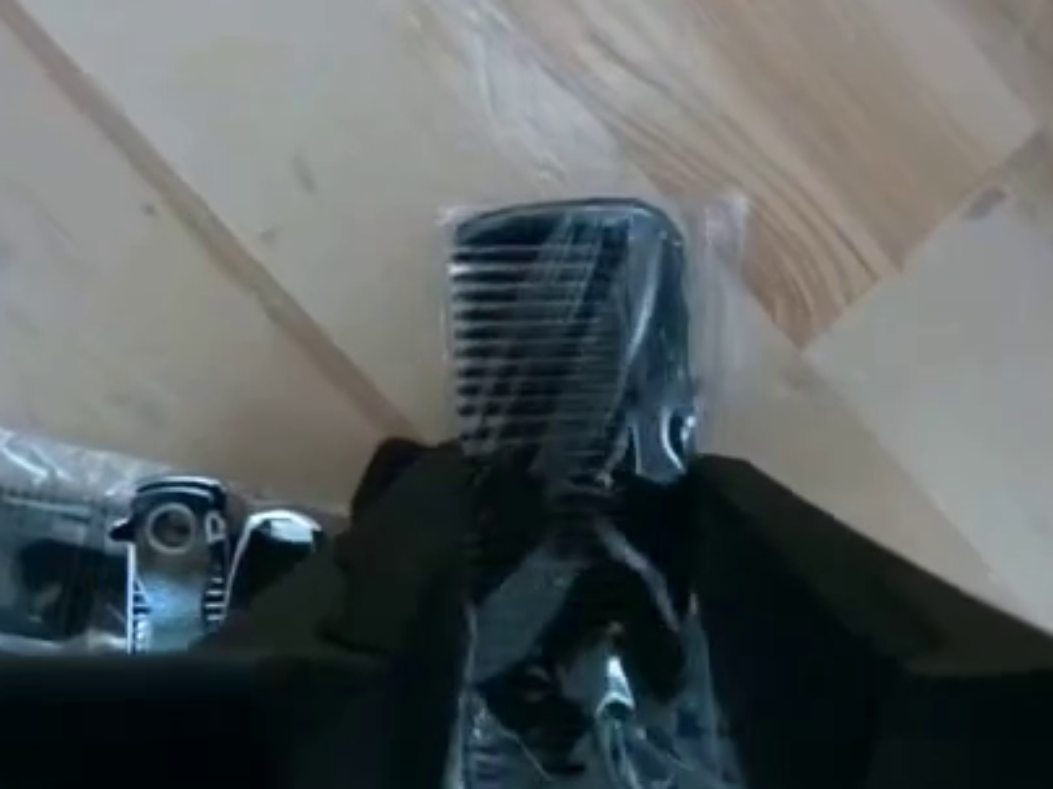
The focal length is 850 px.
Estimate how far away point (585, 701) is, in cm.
9.1
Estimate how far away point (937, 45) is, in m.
0.092
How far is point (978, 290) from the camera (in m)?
0.095
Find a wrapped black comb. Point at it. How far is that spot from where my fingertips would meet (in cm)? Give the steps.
Where the fingertips would meet: at (582, 481), depth ≈ 10.9 cm
Wrapped black comb: at (561, 360), depth ≈ 9.1 cm
Forward = object depth - fingertip depth = 9.1 - 10.9 = -1.8 cm
Right of the fingertips ≈ -0.4 cm
Down from the fingertips ≈ -1.6 cm
Distance = √(forward² + right² + down²) = √((-1.8)² + (-0.4)² + (-1.6)²) = 2.4 cm
